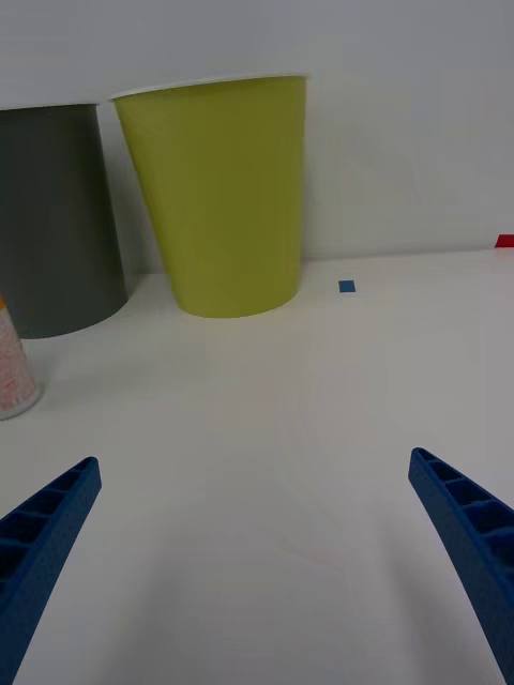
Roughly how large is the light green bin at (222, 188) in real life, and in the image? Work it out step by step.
Physical span ~ 22.6 cm
Edges: (209, 83), (235, 316)
Span in the image = sqrt((235 - 209)**2 + (316 - 83)**2) = 234 px
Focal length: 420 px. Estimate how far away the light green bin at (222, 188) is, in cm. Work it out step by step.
Distance from the camera = focal length * physical span / span in the image = 420 * 22.6 / 234 = 40.6 cm
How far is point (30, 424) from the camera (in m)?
0.341
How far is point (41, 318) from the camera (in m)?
0.464
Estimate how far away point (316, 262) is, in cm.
61.3
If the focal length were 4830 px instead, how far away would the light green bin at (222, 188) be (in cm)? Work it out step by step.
Distance from the camera = focal length * physical span / span in the image = 4830 * 22.6 / 234 = 466.5 cm
